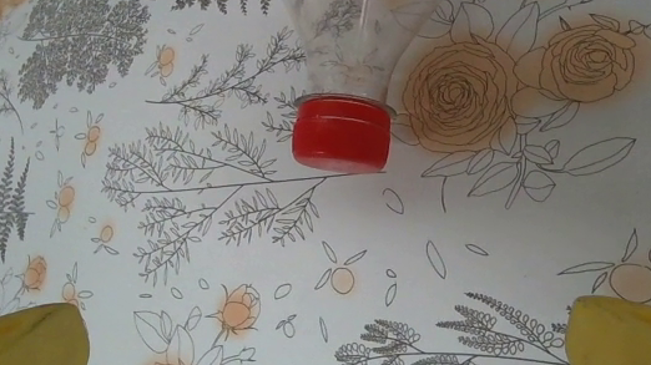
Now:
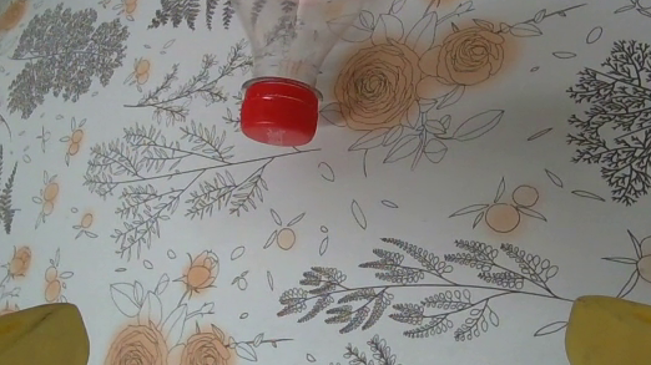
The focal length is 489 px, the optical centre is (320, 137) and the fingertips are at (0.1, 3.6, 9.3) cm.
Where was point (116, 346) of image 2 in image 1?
out of view
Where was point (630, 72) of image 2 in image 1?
out of view
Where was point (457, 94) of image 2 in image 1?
[568, 112]
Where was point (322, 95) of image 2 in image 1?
[395, 113]
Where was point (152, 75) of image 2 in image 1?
[178, 66]
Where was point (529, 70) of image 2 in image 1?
out of view
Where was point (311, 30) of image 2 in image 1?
[372, 21]
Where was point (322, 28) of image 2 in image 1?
[385, 18]
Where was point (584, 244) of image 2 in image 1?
out of view
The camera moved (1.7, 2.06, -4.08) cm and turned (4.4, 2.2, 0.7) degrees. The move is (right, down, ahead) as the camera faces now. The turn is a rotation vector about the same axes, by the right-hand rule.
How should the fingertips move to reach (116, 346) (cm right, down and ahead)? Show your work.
Match in image 1: out of view, so can't triangulate
Depth by eye ≈ 23.5 cm
Right of the camera ≈ -9.9 cm
Down from the camera ≈ 10.2 cm
Offset = (right, down, depth) - fingertips = (-9.9, 10.2, 23.5) - (0.1, 3.6, 9.3) = (-10.0, 6.6, 14.2) cm
Is that point where the fingertips would close? no
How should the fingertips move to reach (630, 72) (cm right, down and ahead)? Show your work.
Match in image 1: out of view, so can't triangulate
Depth by eye ≈ 16.8 cm
Right of the camera ≈ 10.8 cm
Down from the camera ≈ -2.3 cm
Offset = (right, down, depth) - fingertips = (10.8, -2.3, 16.8) - (0.1, 3.6, 9.3) = (10.7, -5.9, 7.5) cm
Is that point where the fingertips would close? no
